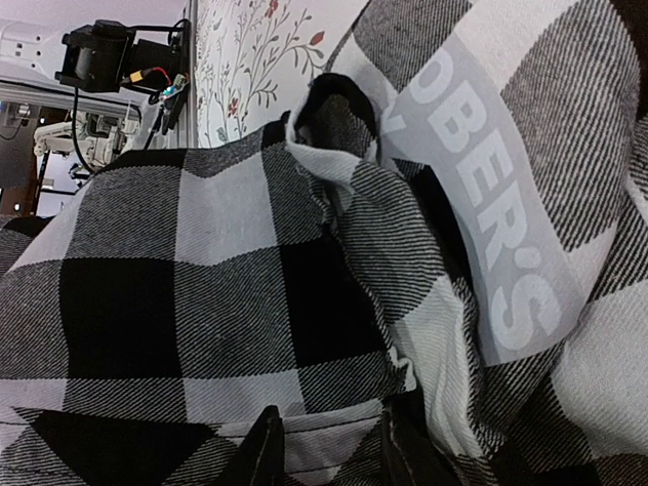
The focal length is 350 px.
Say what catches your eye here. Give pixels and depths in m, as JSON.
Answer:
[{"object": "shirt", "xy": [232, 262], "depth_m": 0.117}]

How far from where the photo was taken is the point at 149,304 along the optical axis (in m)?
0.105

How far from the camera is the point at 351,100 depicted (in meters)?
0.113

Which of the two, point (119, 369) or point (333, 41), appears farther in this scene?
point (333, 41)

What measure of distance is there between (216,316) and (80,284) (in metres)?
0.052

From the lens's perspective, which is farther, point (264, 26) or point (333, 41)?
point (264, 26)

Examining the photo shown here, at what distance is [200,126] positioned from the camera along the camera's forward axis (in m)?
0.287

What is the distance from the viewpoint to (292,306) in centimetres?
10.9

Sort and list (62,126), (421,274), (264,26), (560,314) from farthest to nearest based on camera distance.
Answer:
(62,126) > (264,26) > (421,274) > (560,314)

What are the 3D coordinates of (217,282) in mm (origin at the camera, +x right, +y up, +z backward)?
(-36, -13, -114)

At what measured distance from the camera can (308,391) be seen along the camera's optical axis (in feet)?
0.319

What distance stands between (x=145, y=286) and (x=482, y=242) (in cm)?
10.4

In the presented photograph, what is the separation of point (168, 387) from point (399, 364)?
0.069 meters

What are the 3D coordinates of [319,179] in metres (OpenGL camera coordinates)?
(-0.002, 0.021, -0.116)

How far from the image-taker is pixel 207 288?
11.3 cm

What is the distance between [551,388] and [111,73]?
0.465 metres

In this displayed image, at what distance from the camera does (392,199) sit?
88mm

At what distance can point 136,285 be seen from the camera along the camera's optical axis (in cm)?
10.8
